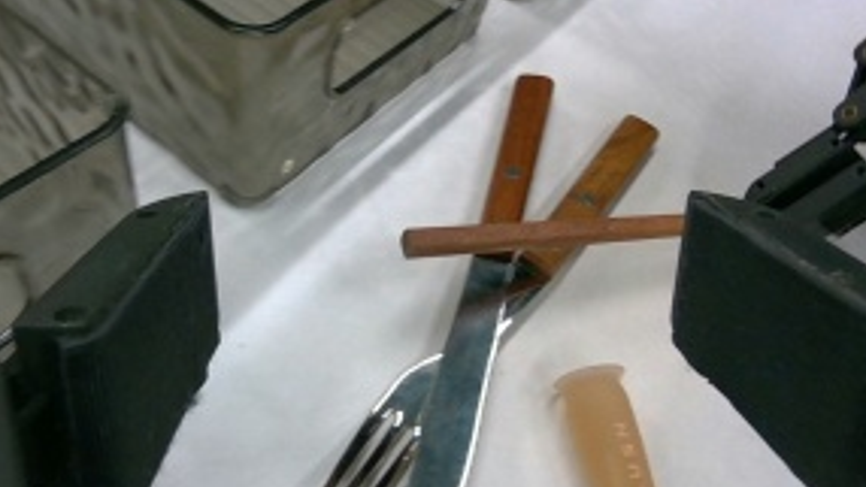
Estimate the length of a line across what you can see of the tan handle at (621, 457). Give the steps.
Real size ≈ 1.9 cm
Edge pixels: (580, 470), (647, 450)
Apparent size = sqrt((647 - 580)^2 + (470 - 450)^2) = 70 px
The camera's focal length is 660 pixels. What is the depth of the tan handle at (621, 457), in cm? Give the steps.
Depth = focal length * real size / apparent size = 660 * 1.9 / 70 = 17.9 cm
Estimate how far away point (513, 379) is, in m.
0.200
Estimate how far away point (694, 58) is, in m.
0.324
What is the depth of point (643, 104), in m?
0.294
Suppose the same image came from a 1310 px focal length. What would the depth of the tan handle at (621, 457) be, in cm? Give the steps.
Depth = focal length * real size / apparent size = 1310 * 1.9 / 70 = 35.6 cm
